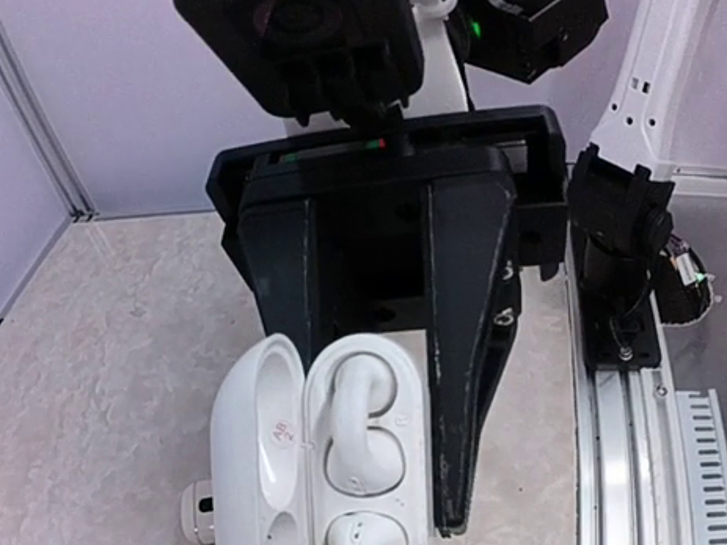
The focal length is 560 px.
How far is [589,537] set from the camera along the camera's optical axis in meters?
0.344

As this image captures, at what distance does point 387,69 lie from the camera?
0.102 metres

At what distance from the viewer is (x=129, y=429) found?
1.593ft

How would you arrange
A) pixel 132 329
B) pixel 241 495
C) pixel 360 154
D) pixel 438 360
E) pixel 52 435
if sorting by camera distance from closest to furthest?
1. pixel 241 495
2. pixel 438 360
3. pixel 360 154
4. pixel 52 435
5. pixel 132 329

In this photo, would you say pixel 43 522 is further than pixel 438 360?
Yes

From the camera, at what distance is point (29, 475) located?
46.1 cm

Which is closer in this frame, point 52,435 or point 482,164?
point 482,164

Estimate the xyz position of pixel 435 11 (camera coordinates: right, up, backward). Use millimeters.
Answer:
(16, 60, -117)

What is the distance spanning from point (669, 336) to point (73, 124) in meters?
0.829

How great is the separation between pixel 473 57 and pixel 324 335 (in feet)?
0.521

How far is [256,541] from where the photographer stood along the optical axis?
0.082m

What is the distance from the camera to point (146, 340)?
1.864 ft

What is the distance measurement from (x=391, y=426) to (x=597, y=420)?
37.4cm

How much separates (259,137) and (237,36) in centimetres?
64.8

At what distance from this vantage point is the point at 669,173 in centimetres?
38.4

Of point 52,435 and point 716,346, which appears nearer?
point 716,346

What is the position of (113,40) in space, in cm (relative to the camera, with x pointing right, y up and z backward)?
(-32.6, 31.0, -63.8)

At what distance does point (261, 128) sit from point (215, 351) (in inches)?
12.33

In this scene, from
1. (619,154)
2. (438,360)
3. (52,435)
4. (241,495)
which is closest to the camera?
(241,495)

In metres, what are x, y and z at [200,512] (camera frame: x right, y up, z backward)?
(-0.127, -0.184, -0.388)

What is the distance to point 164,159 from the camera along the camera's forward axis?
2.518 feet

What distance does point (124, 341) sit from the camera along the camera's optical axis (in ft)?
1.878

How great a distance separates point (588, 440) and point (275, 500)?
0.381 meters
